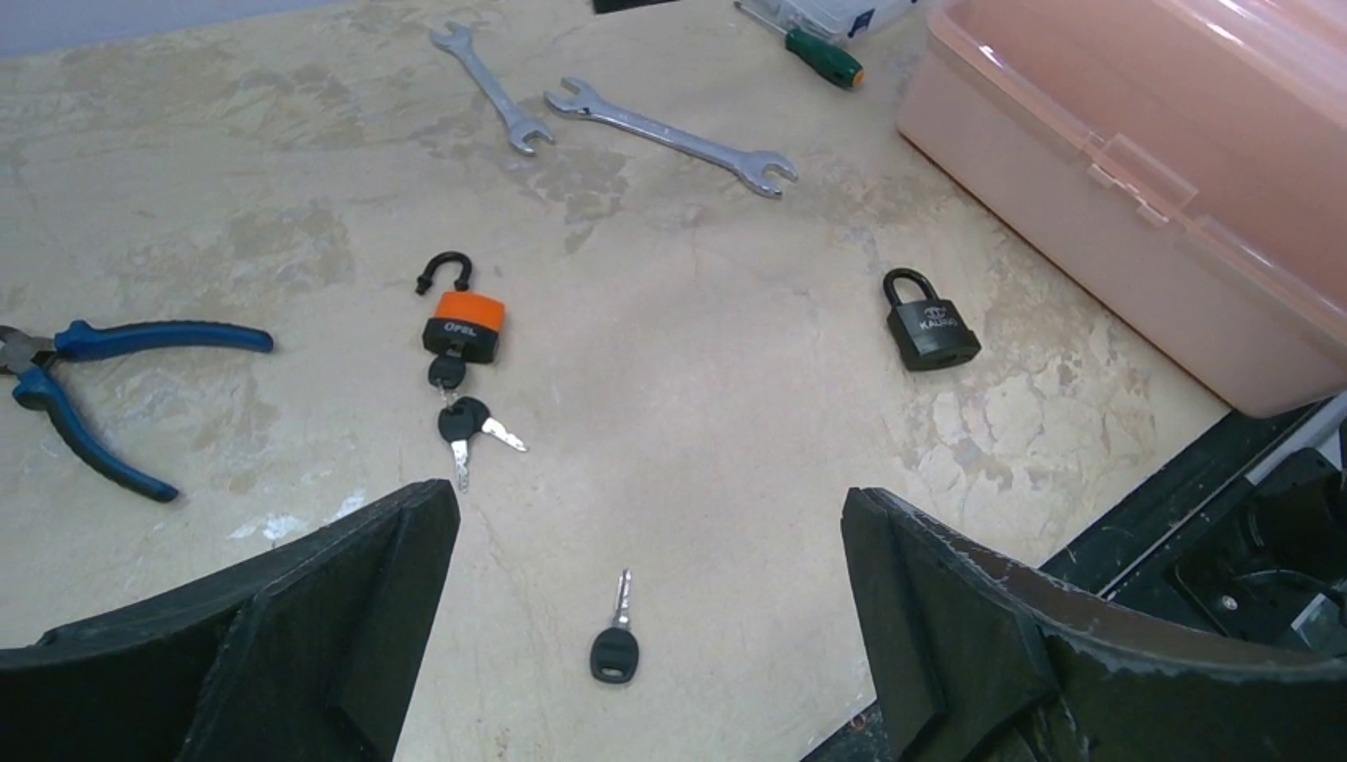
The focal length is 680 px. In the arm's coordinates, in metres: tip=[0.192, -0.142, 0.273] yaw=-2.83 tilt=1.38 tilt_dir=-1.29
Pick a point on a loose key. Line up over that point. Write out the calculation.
Loose key: pixel (613, 635)
Spot straight below the gripper: (593, 674)
Offset right in the picture ≈ 0.010 m
Offset up in the picture ≈ 0.021 m
Picture right, in the arm's axes = (cos(yaw), sin(yaw)) = (cos(-2.83), sin(-2.83)) = (-0.952, -0.307)
Picture up, in the arm's axes = (-sin(yaw), cos(yaw)) = (0.307, -0.952)
Move = offset right × picture right + offset up × picture up = 0.010 × (-0.952, -0.307) + 0.021 × (0.307, -0.952) = (-0.003, -0.023) m
Target = tip + move = (0.192, -0.142) + (-0.003, -0.023) = (0.189, -0.165) m
Length of the move = √((-0.003)² + (-0.023)²) = 0.023 m
Lined up already (within 0.02 m)? 0.023 ≥ 0.02, so no
